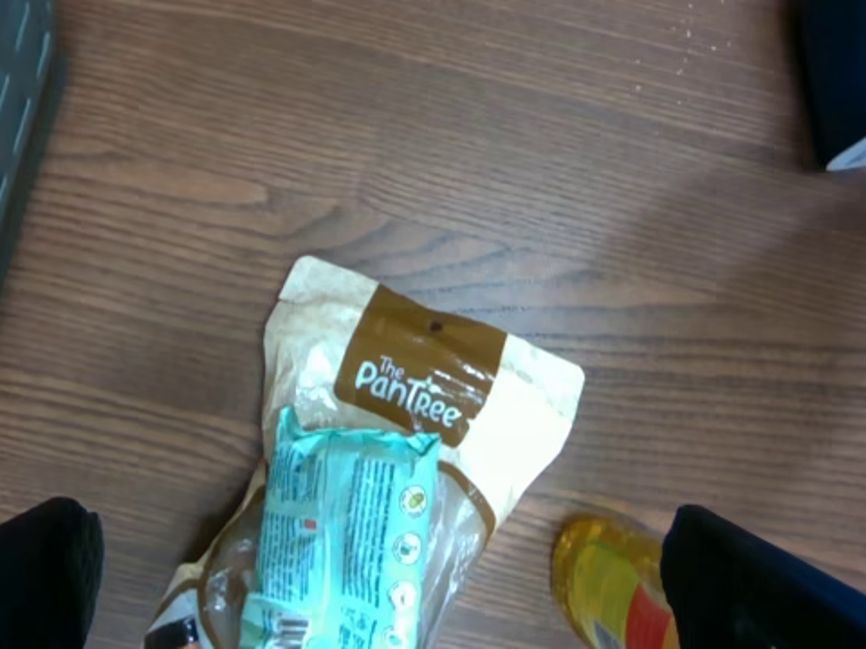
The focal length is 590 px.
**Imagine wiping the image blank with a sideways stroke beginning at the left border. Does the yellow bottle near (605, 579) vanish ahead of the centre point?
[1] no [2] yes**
[1]

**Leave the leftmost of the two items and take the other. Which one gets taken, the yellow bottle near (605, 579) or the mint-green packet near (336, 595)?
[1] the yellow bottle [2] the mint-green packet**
[1]

